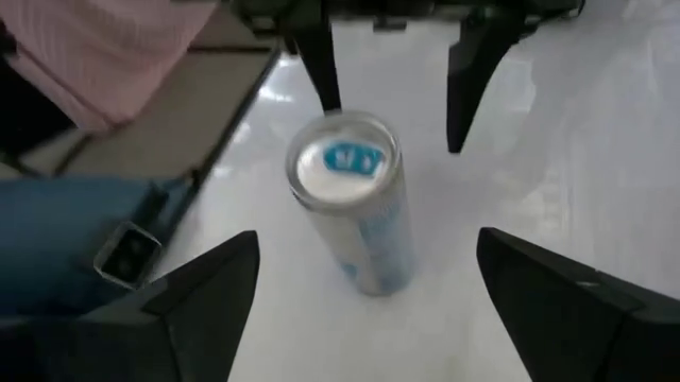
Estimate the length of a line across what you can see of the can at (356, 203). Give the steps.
Real size: about 4.9 cm
Endpoints: (306, 210), (406, 198)
Size in pixels = sqrt((406 - 306)^2 + (210 - 198)^2) = 101 px
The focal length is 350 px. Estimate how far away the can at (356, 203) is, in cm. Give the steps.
Distance from the camera = focal length * real size / size in pixels = 350 * 4.9 / 101 = 17.0 cm
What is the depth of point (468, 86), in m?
0.20
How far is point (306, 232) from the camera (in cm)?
29.4
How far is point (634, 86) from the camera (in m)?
0.29
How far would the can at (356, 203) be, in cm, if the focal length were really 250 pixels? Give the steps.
Distance from the camera = focal length * real size / size in pixels = 250 * 4.9 / 101 = 12.1 cm
